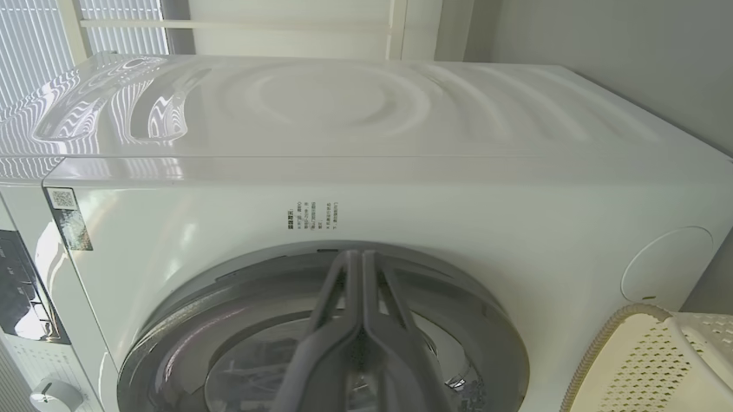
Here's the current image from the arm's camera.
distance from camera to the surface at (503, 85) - 70.7 cm.
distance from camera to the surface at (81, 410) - 55.2 cm.
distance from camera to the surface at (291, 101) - 56.1 cm.
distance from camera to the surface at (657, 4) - 63.7 cm.
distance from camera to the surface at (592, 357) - 54.9 cm.
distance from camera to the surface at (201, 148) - 42.1 cm.
